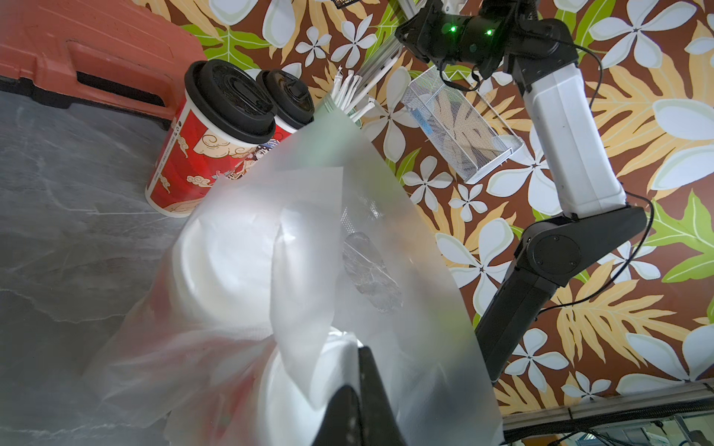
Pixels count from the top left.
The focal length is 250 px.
What distance is the spot at pixel (244, 90) from the camera at? Tell me briefly.

Around 24.8 cm.

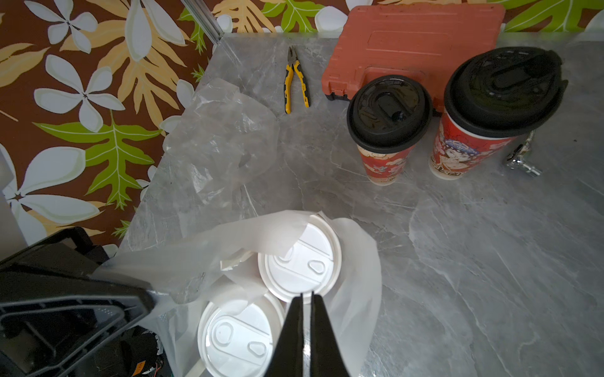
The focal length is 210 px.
What distance is the bagged milk tea at (304, 264) from the camera at? Tell me briefly.

Around 17.4 cm.

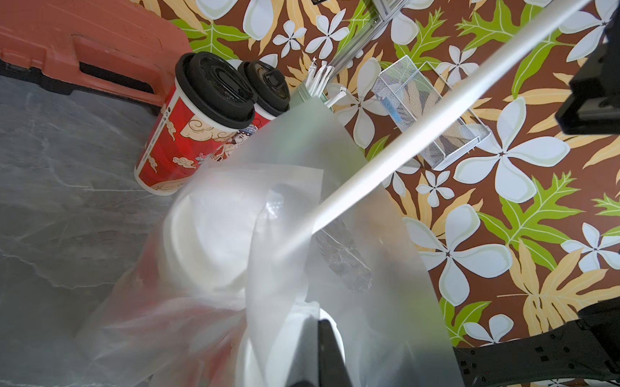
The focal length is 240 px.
What distance is the orange-red plastic tool case at (66, 34) from the camera at? Tell me briefly.

Around 29.4 cm.

